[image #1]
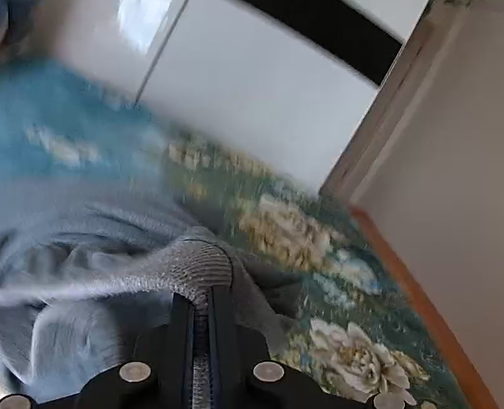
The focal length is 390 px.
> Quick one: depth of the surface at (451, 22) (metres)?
Roughly 3.02 m.
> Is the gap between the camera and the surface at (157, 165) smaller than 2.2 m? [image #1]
Yes.
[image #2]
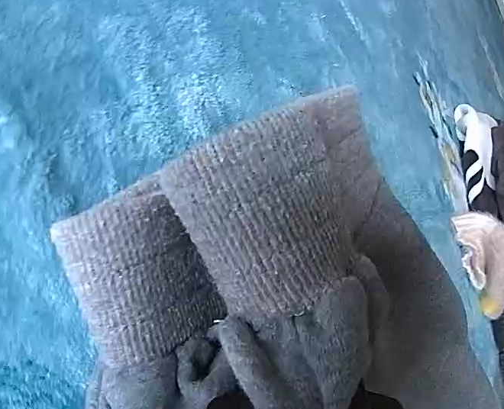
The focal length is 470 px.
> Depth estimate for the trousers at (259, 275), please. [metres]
Roughly 0.10 m.
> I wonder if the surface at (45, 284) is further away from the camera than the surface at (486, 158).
No.
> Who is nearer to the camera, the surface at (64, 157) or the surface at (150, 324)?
The surface at (150, 324).
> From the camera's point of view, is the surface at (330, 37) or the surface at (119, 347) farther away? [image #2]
The surface at (330, 37).
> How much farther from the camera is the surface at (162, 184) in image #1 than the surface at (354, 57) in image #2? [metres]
0.57 m.
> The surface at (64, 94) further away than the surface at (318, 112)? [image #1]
No.
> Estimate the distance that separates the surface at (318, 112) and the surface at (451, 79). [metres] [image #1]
Roughly 1.89 m.
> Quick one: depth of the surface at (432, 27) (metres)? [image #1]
Roughly 3.18 m.
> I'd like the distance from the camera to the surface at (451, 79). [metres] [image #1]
Roughly 2.96 m.
